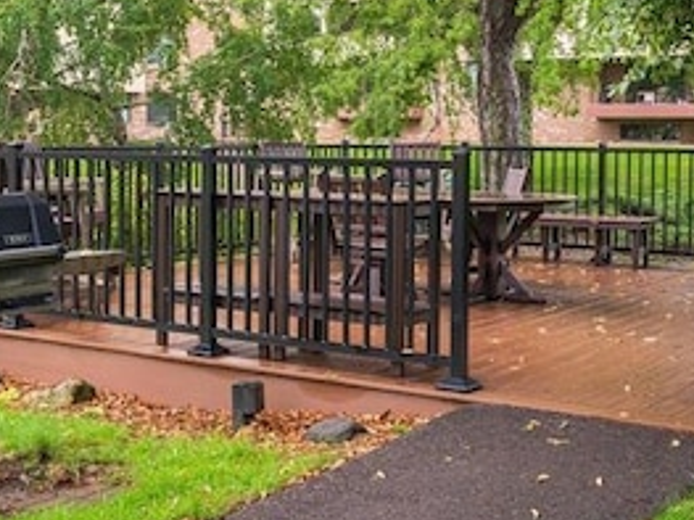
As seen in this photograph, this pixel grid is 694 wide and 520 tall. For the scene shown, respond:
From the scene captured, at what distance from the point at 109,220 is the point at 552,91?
13.5 m

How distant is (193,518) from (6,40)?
10938 mm

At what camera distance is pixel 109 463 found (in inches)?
197

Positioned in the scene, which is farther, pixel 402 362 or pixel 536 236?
pixel 536 236

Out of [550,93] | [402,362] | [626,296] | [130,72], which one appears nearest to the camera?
[402,362]

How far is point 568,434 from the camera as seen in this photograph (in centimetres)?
463

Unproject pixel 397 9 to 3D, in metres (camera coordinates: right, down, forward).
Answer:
(0.71, -3.55, 15.42)

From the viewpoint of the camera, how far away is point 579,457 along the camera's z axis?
4356 mm

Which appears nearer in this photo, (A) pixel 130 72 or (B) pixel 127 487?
(B) pixel 127 487

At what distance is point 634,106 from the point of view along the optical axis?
107ft

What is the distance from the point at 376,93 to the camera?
15.7m

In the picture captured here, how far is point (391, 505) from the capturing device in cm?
398

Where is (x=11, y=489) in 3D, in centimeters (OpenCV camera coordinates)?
(-136, 92, 465)

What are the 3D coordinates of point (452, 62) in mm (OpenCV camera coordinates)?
(1650, -3092, 17066)

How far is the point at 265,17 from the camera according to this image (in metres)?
15.2

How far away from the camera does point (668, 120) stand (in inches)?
1292

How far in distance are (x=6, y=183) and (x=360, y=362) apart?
2.69 meters

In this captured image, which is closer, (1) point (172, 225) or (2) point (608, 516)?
(2) point (608, 516)

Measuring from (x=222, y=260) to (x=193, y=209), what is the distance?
2.19 m

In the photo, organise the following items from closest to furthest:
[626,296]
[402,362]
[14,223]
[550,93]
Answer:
[14,223]
[402,362]
[626,296]
[550,93]

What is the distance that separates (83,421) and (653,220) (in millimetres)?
5549

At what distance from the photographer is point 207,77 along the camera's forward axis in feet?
48.0

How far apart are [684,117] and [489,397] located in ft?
95.0
